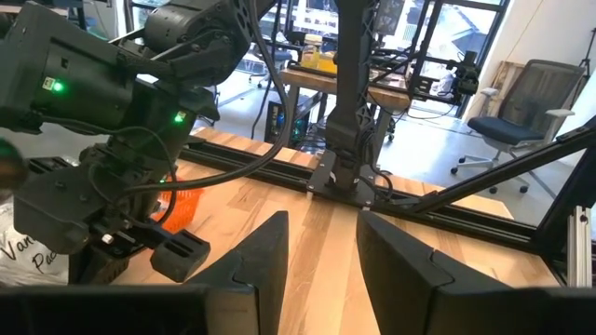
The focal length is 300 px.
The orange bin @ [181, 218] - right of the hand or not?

no

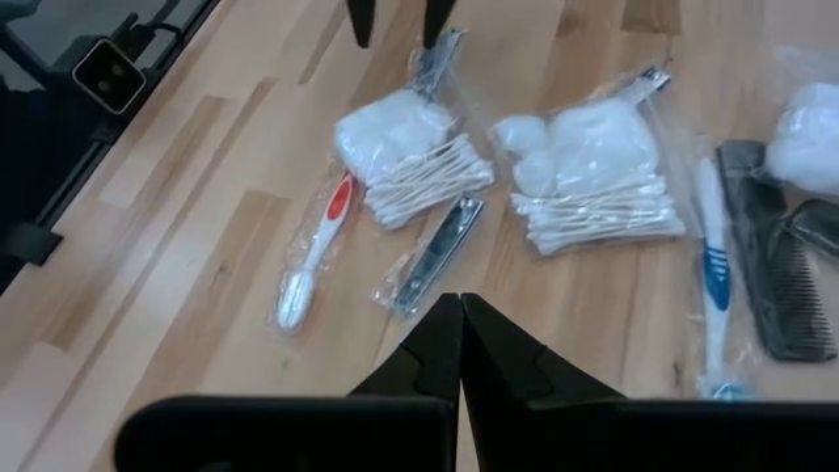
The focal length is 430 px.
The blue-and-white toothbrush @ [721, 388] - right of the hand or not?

yes

